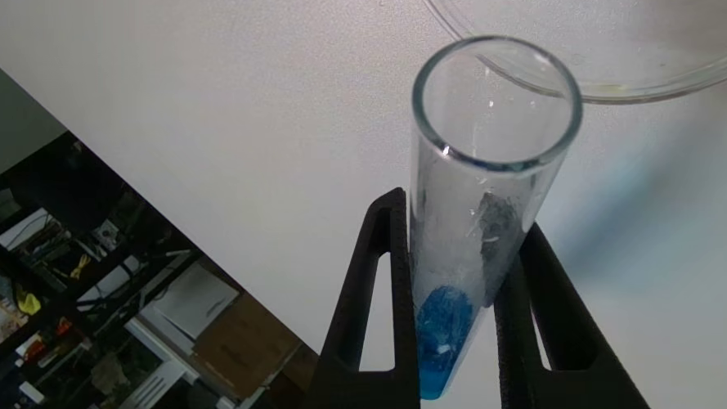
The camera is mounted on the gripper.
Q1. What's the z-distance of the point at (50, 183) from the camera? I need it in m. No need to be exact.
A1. 1.68m

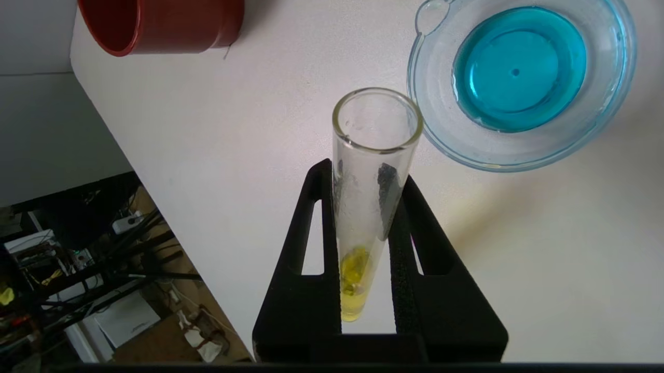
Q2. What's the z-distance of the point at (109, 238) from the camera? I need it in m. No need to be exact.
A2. 2.36m

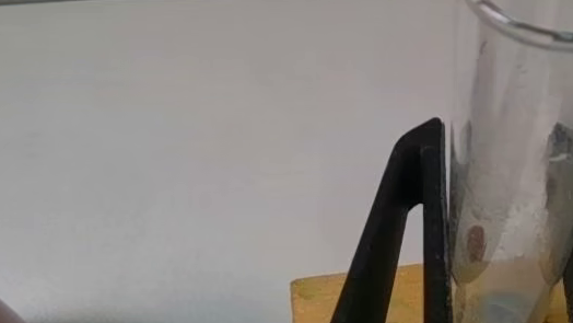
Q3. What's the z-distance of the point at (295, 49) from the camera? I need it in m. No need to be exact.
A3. 0.32m

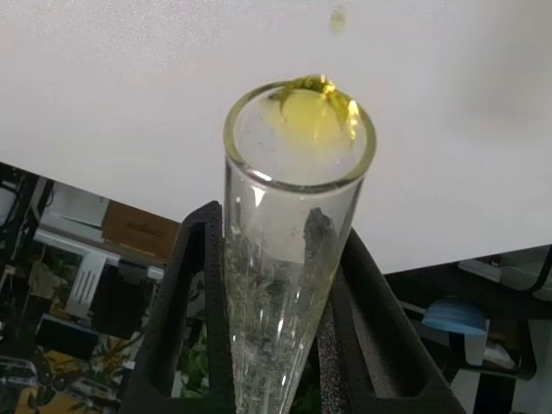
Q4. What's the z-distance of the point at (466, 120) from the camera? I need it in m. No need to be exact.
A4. 0.20m

